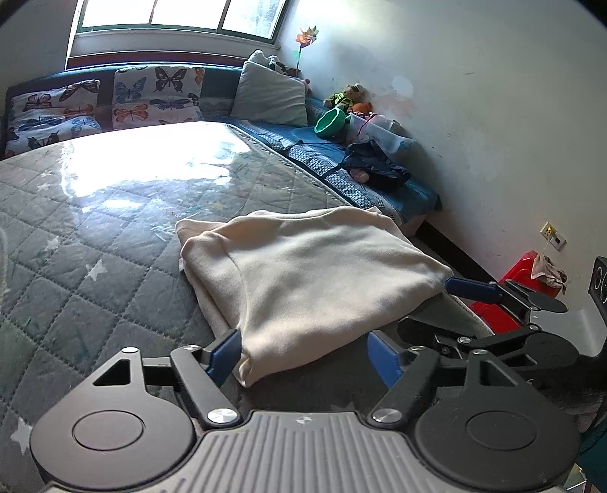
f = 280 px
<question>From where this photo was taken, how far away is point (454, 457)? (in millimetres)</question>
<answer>41 millimetres</answer>
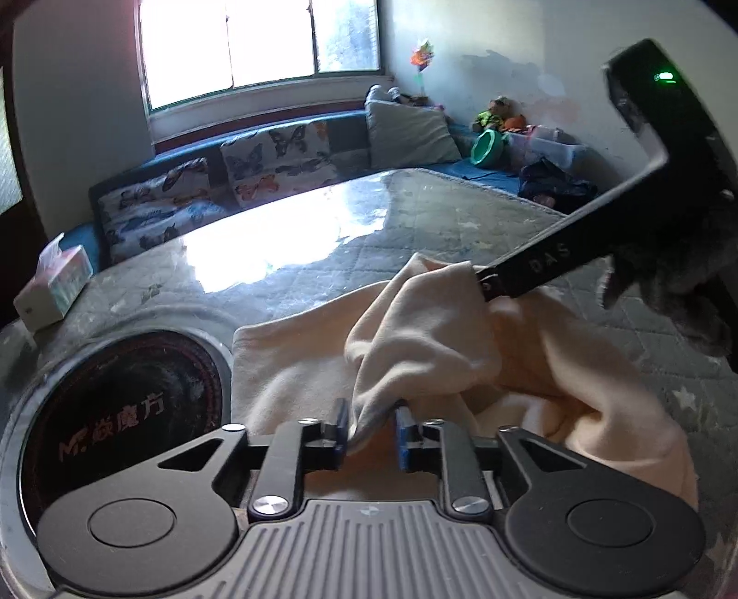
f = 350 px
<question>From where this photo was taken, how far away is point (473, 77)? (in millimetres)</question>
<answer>1864 millimetres</answer>
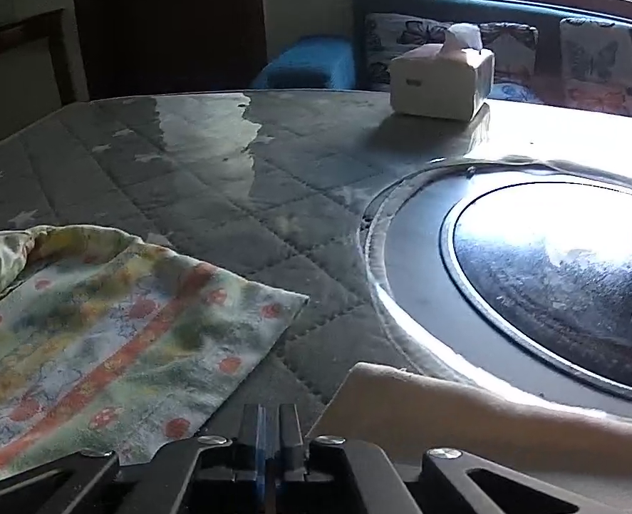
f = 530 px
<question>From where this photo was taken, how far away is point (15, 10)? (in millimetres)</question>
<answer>2009 millimetres</answer>
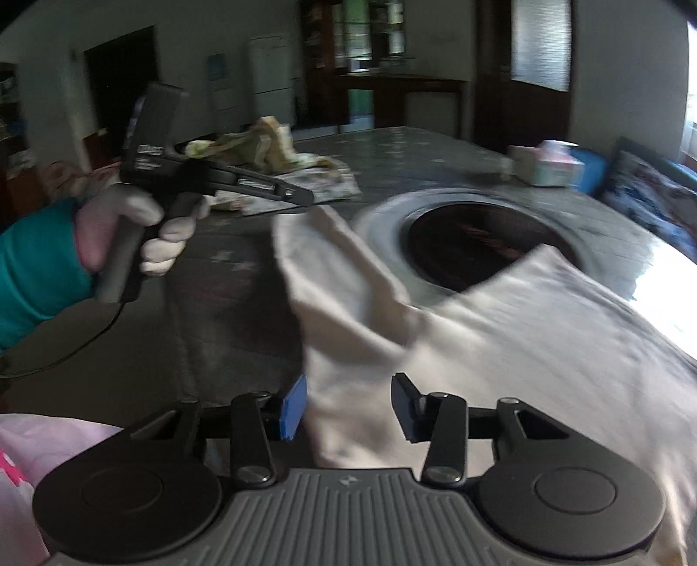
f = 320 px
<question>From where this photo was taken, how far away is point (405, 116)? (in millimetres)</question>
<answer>2628 millimetres</answer>
